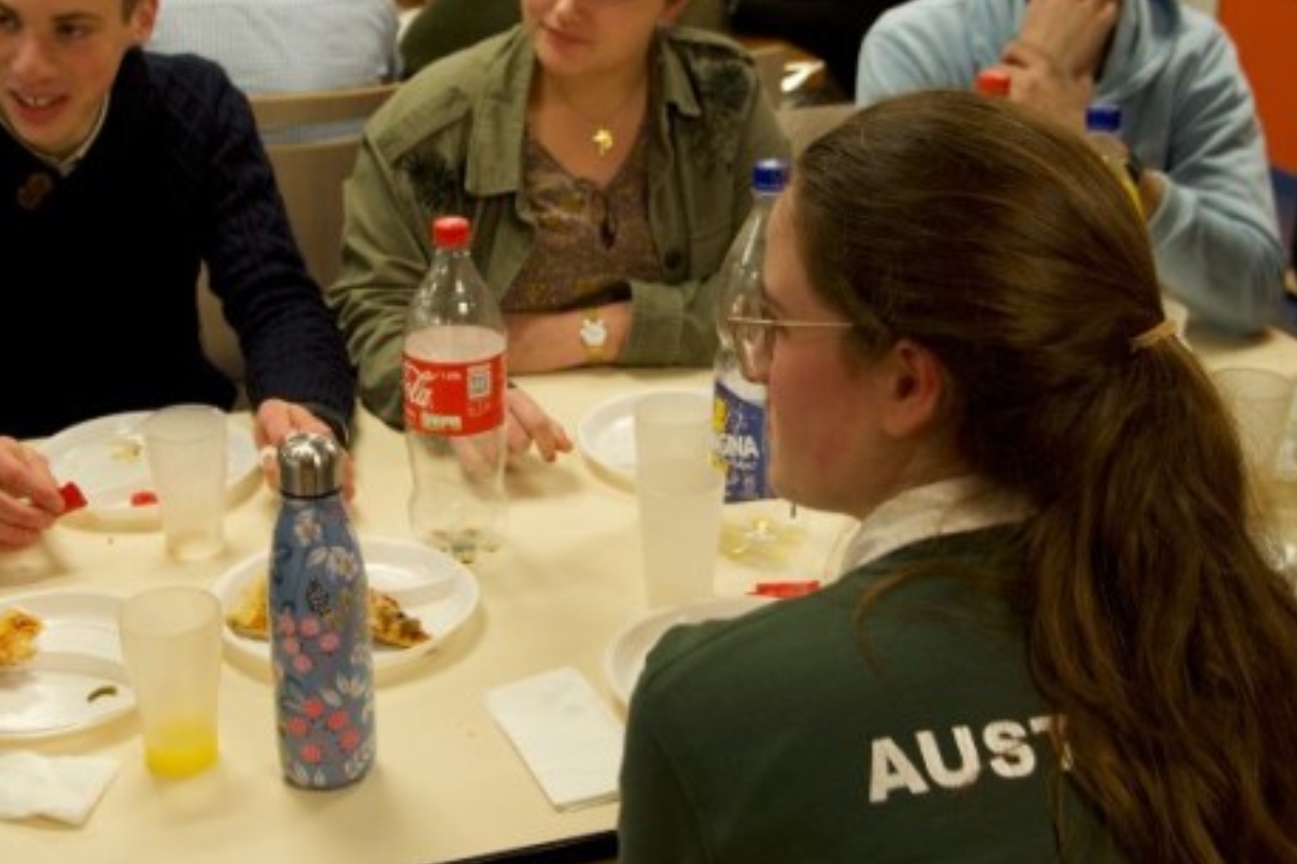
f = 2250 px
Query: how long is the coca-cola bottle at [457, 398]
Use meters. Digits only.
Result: 0.28
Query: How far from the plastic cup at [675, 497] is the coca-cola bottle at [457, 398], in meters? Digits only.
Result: 0.20
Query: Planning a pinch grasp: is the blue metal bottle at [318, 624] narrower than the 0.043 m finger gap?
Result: nope
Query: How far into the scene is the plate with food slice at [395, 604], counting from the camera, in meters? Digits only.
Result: 1.74
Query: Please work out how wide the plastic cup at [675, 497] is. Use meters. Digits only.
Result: 0.07
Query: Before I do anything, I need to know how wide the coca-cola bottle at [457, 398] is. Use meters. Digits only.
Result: 0.08
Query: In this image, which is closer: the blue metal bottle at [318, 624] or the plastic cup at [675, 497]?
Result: blue metal bottle
